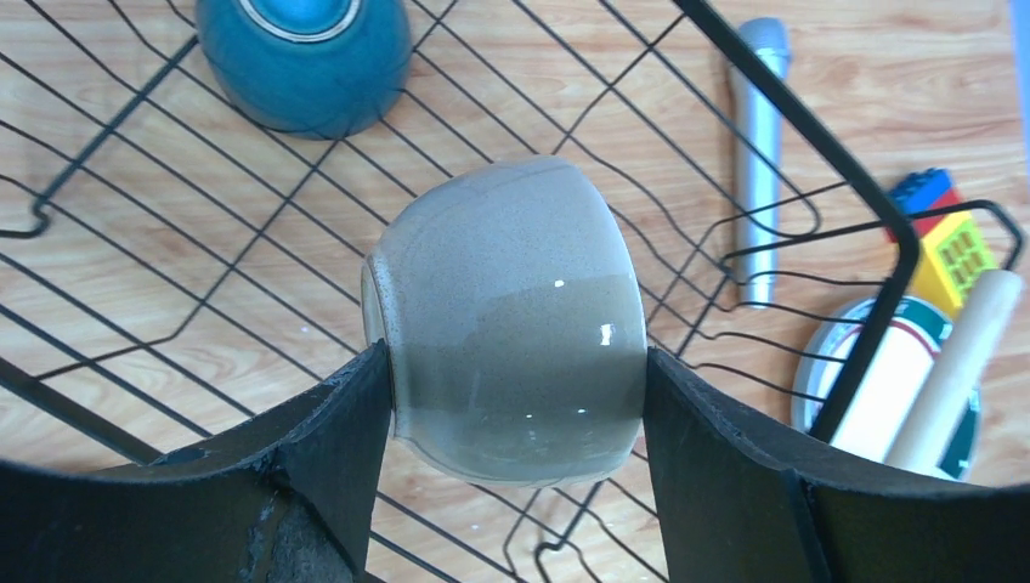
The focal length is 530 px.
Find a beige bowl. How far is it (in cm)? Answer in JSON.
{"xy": [502, 309], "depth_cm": 13.2}
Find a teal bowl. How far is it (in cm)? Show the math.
Location: (309, 57)
Edge pixels: (213, 69), (408, 69)
Apparent size = 408 - 213 = 195 px
Actual size ≈ 10.8 cm
Depth = focal length × actual size / apparent size = 530 × 10.8 / 195 = 29.4 cm
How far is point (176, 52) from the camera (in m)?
0.325
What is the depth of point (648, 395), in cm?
13.8
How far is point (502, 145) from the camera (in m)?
0.386
